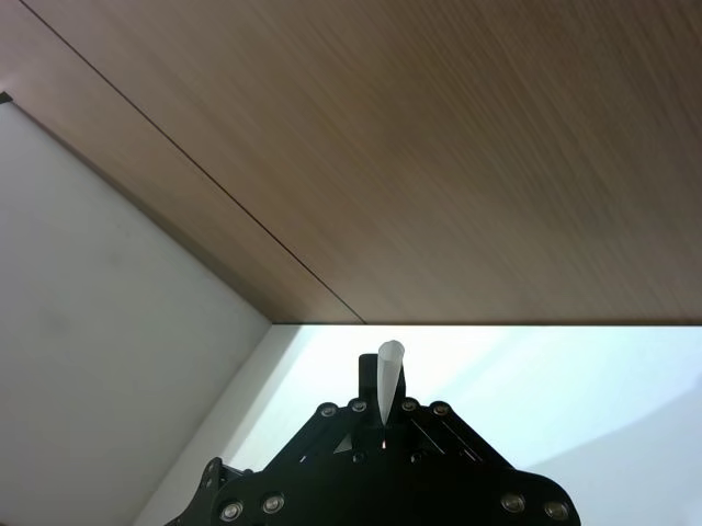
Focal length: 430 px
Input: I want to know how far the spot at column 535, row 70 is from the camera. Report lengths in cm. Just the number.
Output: 26.4
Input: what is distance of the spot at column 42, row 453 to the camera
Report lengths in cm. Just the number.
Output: 76.3
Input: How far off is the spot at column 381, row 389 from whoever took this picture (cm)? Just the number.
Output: 14.7
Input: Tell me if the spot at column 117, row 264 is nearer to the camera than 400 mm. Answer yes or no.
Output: No.
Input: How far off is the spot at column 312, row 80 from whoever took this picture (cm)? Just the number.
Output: 36.3
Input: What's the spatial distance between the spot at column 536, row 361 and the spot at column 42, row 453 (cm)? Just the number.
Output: 84.6
